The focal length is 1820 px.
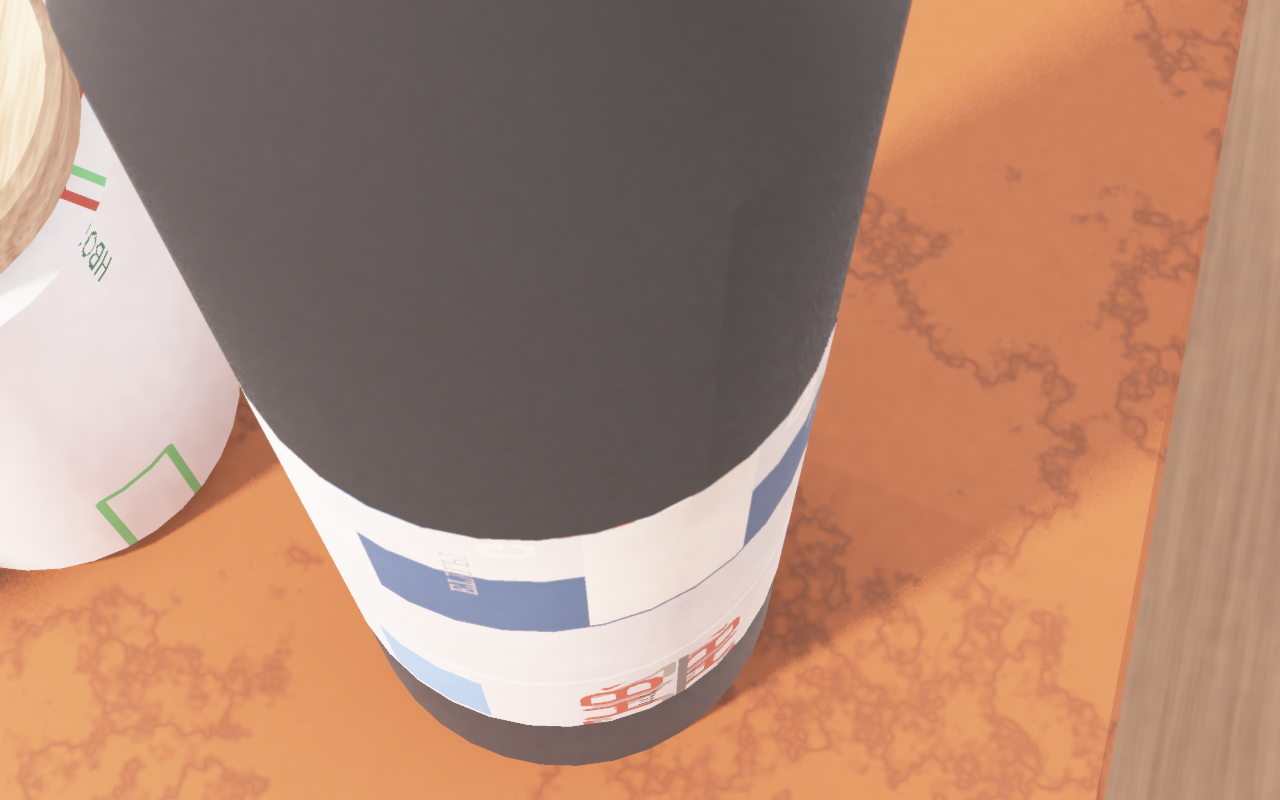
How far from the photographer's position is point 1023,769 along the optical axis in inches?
14.91

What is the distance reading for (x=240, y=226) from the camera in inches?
6.51

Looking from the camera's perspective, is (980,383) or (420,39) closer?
(420,39)

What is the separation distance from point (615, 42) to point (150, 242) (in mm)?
200

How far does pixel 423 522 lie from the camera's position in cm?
23.4

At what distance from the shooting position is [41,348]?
1.012 feet

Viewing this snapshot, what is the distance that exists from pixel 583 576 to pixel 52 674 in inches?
7.13

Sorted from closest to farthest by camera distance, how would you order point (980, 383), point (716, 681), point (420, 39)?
point (420, 39)
point (716, 681)
point (980, 383)

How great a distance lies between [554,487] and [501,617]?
0.059 meters

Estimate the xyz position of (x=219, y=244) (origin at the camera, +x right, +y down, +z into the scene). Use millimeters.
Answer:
(-40, -15, 173)

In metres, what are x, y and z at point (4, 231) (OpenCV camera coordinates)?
(-0.099, -0.026, 0.285)

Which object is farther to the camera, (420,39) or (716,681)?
(716,681)

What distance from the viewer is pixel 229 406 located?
1.301 feet

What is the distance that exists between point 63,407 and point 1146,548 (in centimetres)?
22.8

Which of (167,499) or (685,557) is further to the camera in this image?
(167,499)

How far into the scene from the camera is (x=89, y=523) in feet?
1.220

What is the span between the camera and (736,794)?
377 millimetres

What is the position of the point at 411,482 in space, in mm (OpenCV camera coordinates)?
(-27, 10, 219)

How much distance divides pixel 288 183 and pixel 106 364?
0.182 metres

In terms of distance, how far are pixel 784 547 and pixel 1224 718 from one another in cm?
73.1

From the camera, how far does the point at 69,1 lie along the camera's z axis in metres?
0.169

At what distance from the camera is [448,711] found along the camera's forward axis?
1.179 ft

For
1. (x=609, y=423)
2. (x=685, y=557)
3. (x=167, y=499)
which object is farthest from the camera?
(x=167, y=499)
